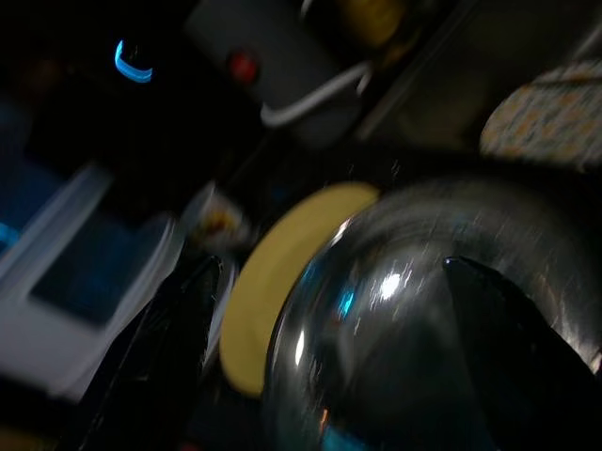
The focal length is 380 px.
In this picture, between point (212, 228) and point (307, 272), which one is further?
point (212, 228)

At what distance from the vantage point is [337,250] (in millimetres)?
239

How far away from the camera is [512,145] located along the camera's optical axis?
0.526m

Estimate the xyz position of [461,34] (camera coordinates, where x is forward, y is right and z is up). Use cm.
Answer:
(54.4, 22.2, 26.6)

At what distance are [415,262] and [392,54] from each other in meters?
0.443

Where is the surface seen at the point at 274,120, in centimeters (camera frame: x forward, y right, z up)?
(51.5, -4.1, 13.5)

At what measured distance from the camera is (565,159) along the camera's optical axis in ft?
1.518

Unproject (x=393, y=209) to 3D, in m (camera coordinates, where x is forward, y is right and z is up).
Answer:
(0.227, 0.053, 0.007)

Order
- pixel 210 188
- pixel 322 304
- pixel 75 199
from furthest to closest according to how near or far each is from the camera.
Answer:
pixel 210 188, pixel 75 199, pixel 322 304

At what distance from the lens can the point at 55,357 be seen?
34.5cm

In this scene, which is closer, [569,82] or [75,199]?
[75,199]

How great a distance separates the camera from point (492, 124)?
0.568 metres

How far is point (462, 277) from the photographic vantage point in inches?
3.93

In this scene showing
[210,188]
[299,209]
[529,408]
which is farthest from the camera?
[210,188]

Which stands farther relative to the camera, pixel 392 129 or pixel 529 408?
pixel 392 129

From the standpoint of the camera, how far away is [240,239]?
53.3cm

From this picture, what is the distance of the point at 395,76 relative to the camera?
54.8cm

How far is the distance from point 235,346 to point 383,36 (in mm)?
462

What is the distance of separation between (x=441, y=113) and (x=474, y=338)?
20.56 inches

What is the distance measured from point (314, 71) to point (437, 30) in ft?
0.682

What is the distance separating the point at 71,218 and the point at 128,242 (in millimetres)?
178

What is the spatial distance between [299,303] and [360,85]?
37.3 cm

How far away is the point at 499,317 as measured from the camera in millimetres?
80
